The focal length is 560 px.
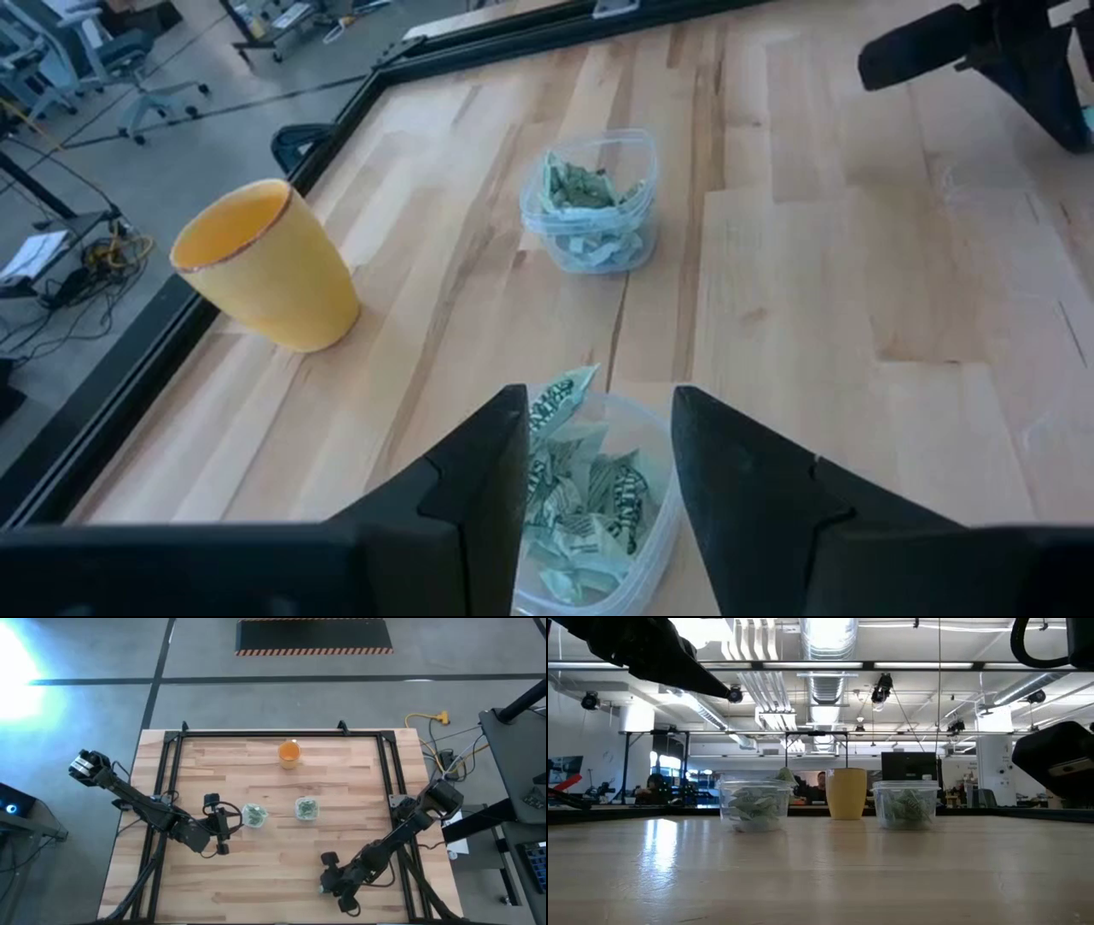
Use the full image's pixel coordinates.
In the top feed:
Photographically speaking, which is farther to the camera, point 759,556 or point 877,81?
point 877,81

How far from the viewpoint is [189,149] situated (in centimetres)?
334.7

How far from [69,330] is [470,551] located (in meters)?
3.12

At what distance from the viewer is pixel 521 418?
0.09 metres

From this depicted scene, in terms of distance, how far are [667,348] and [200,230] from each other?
31.0cm

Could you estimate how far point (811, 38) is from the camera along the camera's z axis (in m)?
0.46

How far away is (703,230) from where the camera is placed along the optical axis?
0.36m

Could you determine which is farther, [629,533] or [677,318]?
[677,318]

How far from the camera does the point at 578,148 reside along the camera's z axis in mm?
464

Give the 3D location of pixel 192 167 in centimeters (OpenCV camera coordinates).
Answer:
(-205.0, -82.4, 312.5)

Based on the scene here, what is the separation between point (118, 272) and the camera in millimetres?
2584

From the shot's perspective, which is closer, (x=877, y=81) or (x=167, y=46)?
(x=877, y=81)

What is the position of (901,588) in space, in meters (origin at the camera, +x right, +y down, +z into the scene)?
(0.030, 0.023, 0.046)

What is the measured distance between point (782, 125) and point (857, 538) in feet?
1.33

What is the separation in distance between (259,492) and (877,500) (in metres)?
0.35

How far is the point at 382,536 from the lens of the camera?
3.8 cm

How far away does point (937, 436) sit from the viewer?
234 mm
